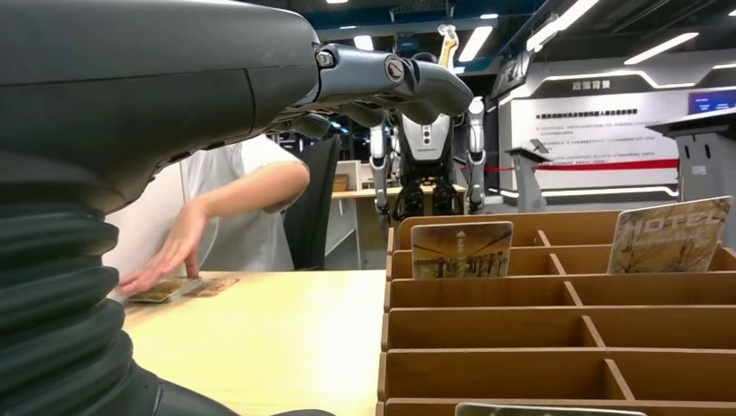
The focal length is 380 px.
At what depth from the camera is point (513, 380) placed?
168 mm

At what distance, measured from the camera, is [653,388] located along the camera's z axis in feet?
0.53

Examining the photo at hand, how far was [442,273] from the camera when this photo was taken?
0.21 meters

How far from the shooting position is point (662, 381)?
15.9 cm

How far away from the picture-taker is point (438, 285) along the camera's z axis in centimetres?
21.2

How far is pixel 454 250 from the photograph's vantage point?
20.3 centimetres
